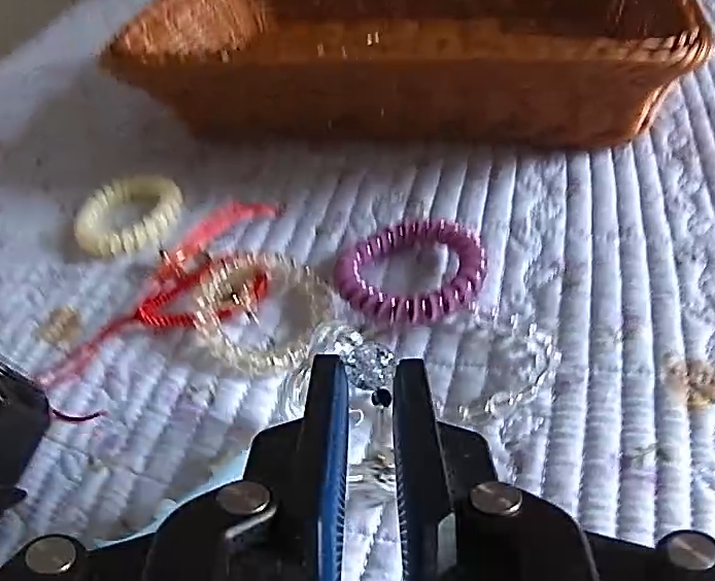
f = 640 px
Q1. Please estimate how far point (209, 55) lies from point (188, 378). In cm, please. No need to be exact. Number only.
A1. 14

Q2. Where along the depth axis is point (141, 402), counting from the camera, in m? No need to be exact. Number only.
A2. 0.21

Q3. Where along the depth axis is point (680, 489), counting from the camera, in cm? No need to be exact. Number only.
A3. 16

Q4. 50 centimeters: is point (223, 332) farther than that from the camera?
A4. no

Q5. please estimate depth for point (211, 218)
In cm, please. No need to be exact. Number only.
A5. 27

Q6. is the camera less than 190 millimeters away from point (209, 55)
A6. no

